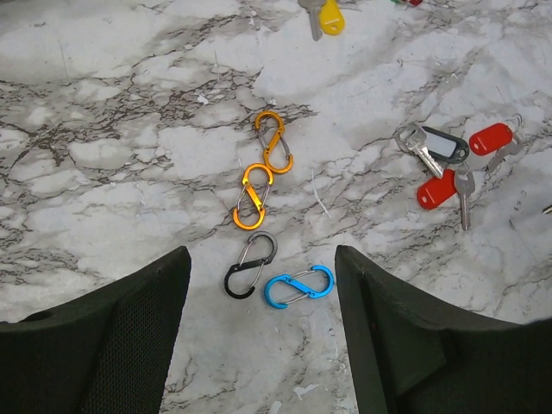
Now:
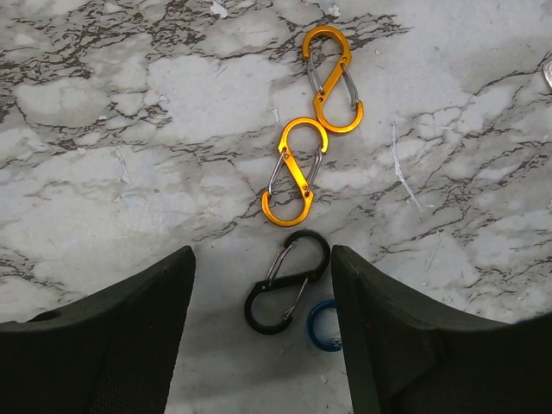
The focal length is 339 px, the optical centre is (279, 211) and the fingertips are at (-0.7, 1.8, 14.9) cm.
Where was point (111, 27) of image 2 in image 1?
[134, 108]
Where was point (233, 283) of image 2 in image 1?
[215, 267]
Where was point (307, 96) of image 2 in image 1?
[259, 151]
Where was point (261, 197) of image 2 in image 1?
[232, 212]
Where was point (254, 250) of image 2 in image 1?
[229, 246]
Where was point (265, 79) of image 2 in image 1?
[232, 141]
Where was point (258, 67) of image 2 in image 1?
[228, 134]
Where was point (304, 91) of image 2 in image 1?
[257, 148]
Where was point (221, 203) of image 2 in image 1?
[206, 217]
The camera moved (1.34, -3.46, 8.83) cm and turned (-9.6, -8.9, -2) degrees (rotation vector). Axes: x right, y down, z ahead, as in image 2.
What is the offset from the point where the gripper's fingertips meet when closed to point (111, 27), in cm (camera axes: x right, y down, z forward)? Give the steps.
Match in image 1: (134, 108)
Lens distortion: small
With the camera's turn undone = (134, 108) rotated by (9.6, 8.9, 2) degrees = (190, 45)
Disparity in x = 190 - 111 = 79 px
Pixels from centre = 190 - 279 = -89 px
Depth = (focal length * move right - pixels from centre * move ahead) / disparity = (339 * 1.34 - (-89) * 8.83) / 79 = (454.26 - (-785.87)) / 79 = 1240.13 / 79 = 15.7 cm
Right of the camera ~ -7.9 cm
Down from the camera ~ -8.7 cm
From the fingertips = (right, down, depth) - fingertips = (-7.9, -8.7, 15.7) - (-0.7, 1.8, 14.9) = (-7.2, -10.5, 0.8) cm
Between the fingers? no
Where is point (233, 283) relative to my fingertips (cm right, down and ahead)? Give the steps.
Match in image 1: (215, 267)
Lens distortion: small
With the camera's turn undone = (215, 267) rotated by (9.6, 8.9, 2) degrees = (268, 208)
Disparity in y = 208 - 283 = -75 px
Pixels from centre = 208 - 211 = -3 px
Depth = (focal length * move down - pixels from centre * move ahead) / disparity = (339 * (-3.46) - (-3) * 8.83) / (-75) = (-1172.94 - (-26.49)) / (-75) = -1146.45 / (-75) = 15.3 cm
Right of the camera = (x - centre x) * depth / focal length = (233 - 279) * 15.3 / 339 = -2.1 cm
Down from the camera = (y - centre y) * depth / focal length = (283 - 211) * 15.3 / 339 = 3.2 cm
From the fingertips = (right, down, depth) - fingertips = (-2.1, 3.2, 15.3) - (-0.7, 1.8, 14.9) = (-1.4, 1.4, 0.4) cm
Between the fingers? maybe
